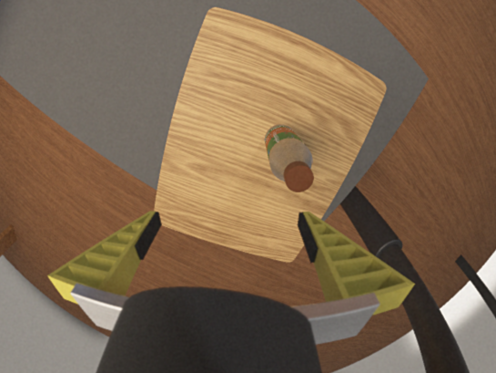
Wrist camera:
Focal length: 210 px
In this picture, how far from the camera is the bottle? 226 millimeters
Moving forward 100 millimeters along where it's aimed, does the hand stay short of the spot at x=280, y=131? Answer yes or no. yes
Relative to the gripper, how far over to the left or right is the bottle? 59 millimeters to the right
